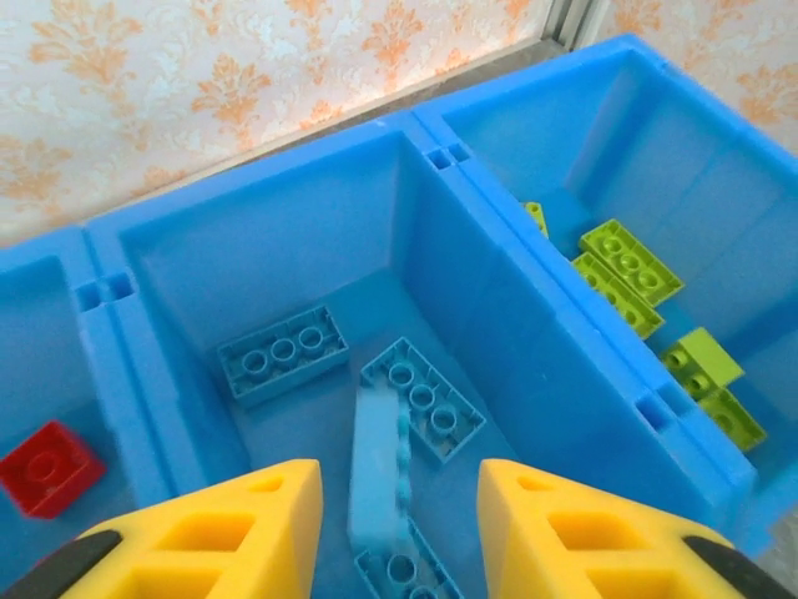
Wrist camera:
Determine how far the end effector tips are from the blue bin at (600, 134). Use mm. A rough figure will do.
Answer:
299 millimetres
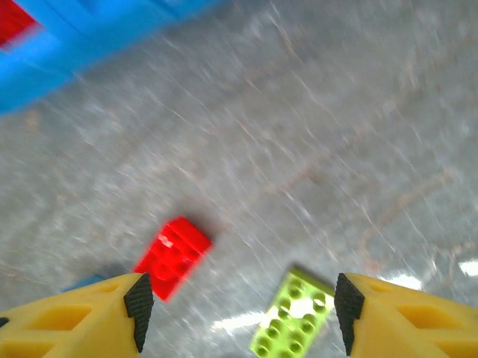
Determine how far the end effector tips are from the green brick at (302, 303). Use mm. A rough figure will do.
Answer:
104 millimetres
